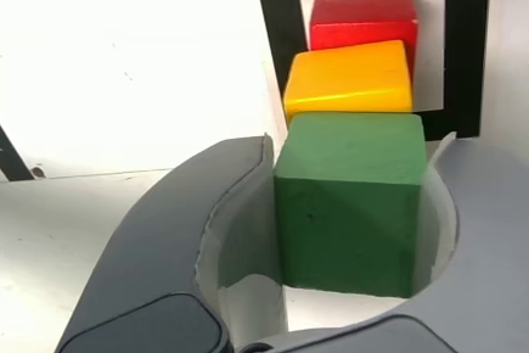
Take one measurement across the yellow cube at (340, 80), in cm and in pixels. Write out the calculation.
Actual span ≈ 4.1 cm
Edge pixels: (287, 84), (411, 75)
Span in pixels = √((411 - 287)² + (84 - 75)²) = 124 px
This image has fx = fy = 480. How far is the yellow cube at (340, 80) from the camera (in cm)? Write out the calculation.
Distance from the camera = focal length · actual span / span in pixels = 480 · 4.1 / 124 = 15.9 cm
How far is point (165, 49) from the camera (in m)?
0.23
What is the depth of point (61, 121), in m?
0.27
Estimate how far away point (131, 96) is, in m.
0.26
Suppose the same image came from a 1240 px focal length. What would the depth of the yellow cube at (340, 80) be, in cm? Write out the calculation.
Distance from the camera = focal length · actual span / span in pixels = 1240 · 4.1 / 124 = 41.0 cm
